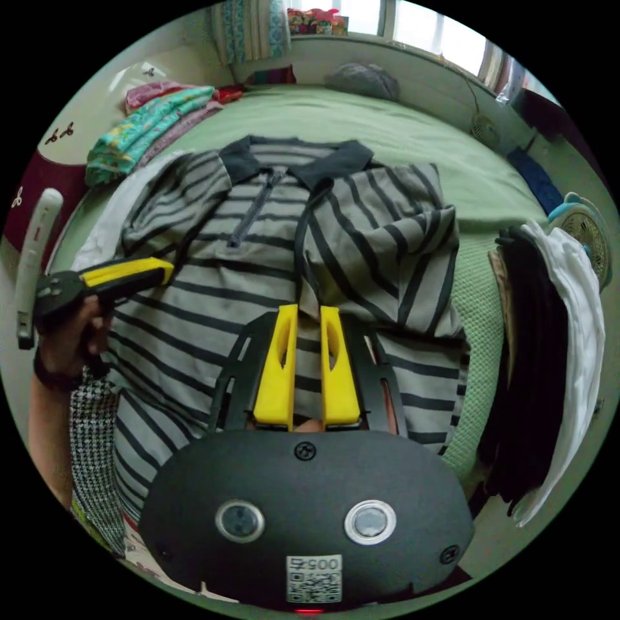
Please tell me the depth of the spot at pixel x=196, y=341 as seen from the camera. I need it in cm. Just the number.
14.9
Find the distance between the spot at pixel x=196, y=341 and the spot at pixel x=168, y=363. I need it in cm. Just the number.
4.6
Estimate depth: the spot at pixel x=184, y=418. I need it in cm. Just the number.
14.4
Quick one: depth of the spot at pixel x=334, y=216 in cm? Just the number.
16.4
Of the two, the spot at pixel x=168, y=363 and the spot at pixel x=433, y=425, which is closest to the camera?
spot at pixel x=433, y=425
